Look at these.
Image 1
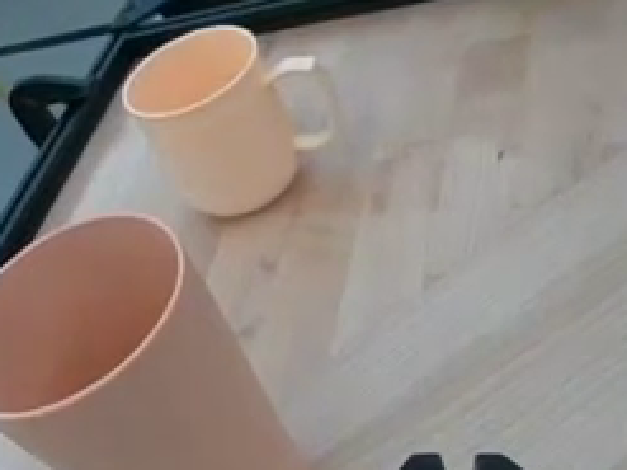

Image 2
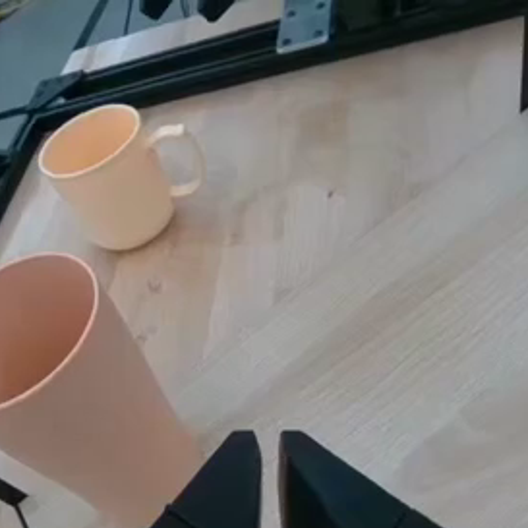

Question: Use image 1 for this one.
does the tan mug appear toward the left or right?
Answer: Left

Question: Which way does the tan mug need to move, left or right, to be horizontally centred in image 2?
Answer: Right

